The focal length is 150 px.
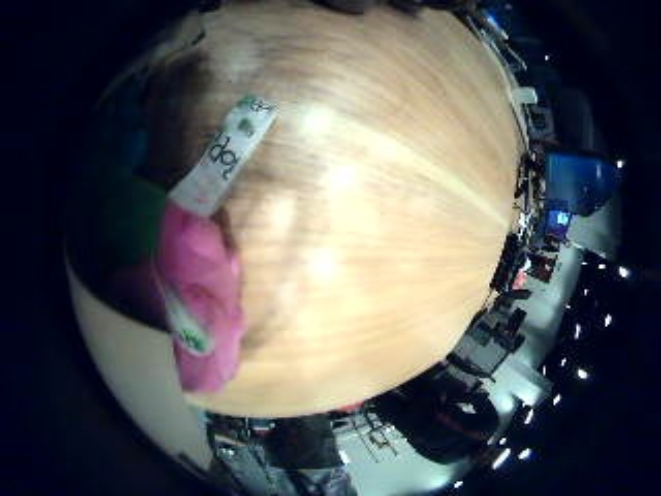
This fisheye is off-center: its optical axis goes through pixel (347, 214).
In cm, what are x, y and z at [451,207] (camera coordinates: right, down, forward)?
(8.7, -1.4, 10.9)

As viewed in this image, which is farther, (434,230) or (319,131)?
(434,230)

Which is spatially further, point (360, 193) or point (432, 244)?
point (432, 244)

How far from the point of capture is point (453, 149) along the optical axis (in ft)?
0.317

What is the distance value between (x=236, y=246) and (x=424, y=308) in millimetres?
164

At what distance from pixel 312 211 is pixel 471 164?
147 mm

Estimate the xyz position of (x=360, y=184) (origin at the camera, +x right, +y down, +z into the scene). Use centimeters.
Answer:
(0.9, -2.0, 7.6)

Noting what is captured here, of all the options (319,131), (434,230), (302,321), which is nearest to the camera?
(319,131)

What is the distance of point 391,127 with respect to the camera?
2.92 inches

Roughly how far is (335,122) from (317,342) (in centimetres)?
13.2

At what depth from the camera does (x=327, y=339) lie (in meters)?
0.094

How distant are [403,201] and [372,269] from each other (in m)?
0.045

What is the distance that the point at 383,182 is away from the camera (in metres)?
0.080

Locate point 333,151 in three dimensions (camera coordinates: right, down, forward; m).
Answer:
(-0.004, -0.033, 0.067)

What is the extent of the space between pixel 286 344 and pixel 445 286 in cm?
15.4

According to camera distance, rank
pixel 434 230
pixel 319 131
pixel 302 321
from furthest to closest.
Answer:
pixel 434 230, pixel 302 321, pixel 319 131

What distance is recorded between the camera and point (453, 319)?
183mm

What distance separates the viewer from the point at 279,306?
0.076 meters

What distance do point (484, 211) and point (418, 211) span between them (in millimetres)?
123

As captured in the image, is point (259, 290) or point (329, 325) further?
point (329, 325)

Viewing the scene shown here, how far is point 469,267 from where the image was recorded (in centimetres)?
15.5

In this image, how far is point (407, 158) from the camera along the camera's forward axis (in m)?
0.083

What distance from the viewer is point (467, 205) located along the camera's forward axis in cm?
12.0
